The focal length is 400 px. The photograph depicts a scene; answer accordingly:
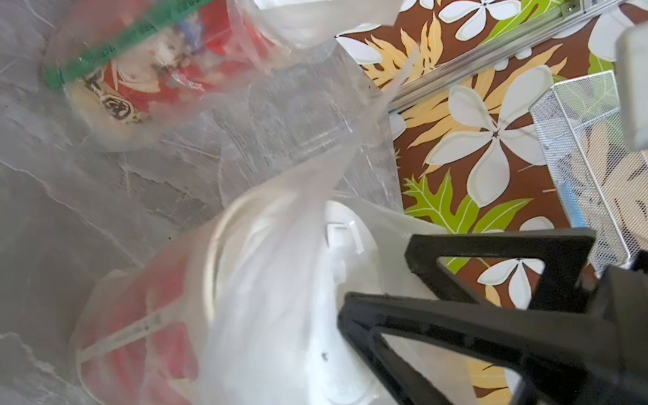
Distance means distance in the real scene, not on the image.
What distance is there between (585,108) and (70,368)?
790 millimetres

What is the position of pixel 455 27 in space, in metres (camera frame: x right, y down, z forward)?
(0.244, -0.298, 0.785)

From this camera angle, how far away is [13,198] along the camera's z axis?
23.7 centimetres

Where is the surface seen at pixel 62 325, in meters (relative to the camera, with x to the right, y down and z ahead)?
(-0.158, 0.070, 0.236)

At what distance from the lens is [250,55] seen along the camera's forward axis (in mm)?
228

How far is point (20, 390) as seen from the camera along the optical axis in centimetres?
20.8

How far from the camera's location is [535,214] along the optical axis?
0.703 m

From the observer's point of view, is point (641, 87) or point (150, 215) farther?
point (150, 215)

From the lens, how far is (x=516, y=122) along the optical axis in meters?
0.777

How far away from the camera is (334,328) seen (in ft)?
0.455

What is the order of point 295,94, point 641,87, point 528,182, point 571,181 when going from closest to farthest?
point 641,87 → point 295,94 → point 571,181 → point 528,182

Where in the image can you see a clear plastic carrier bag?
[265,294]

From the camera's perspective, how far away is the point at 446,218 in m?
0.800

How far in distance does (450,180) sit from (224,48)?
2.196 feet

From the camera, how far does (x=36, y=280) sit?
233mm

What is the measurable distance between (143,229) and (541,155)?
2.231ft

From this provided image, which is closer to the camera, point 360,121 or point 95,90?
point 95,90

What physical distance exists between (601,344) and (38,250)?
28.0 cm
